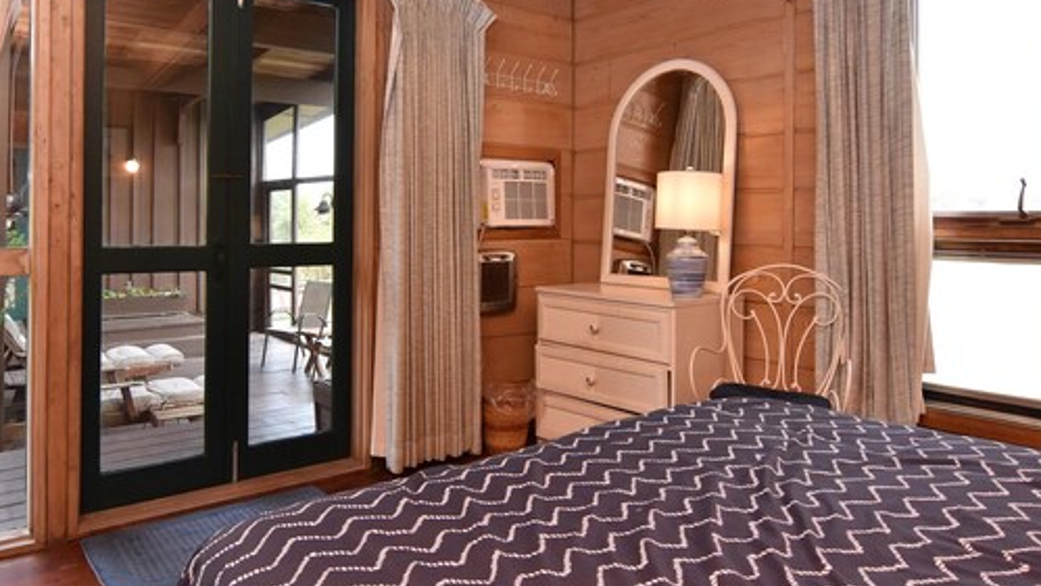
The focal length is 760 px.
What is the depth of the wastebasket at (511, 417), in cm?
367.2
